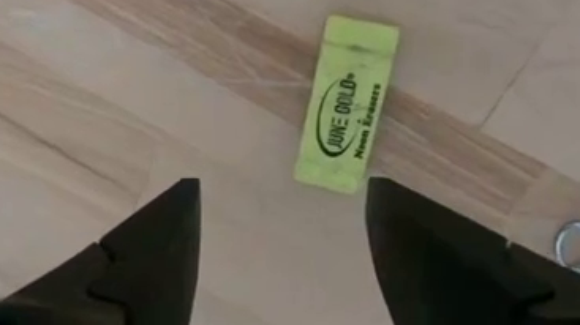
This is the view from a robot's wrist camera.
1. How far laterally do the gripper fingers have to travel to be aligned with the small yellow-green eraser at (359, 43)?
2.4 centimeters right
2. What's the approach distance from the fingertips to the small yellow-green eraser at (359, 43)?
About 4.0 centimeters
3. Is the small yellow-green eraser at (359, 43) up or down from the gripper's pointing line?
Up
